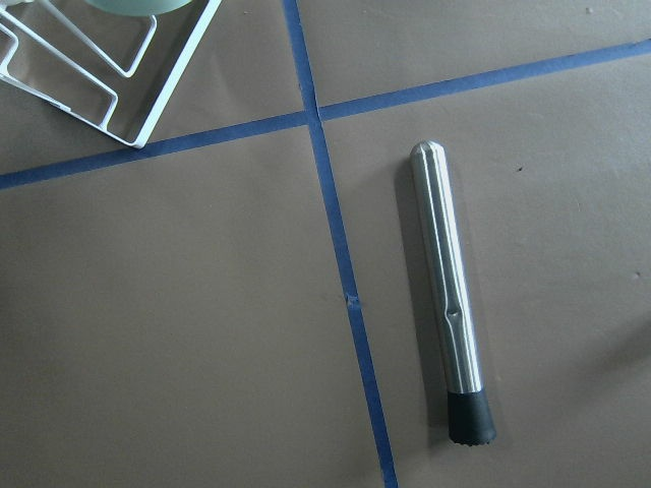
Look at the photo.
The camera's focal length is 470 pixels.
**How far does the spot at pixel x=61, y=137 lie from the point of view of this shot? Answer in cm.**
Roughly 33.0 cm

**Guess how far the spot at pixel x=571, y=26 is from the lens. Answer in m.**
Roughly 0.333 m

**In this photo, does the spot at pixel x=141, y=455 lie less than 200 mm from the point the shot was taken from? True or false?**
False

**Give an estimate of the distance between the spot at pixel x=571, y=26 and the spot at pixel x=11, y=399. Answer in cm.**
Roughly 47.9 cm

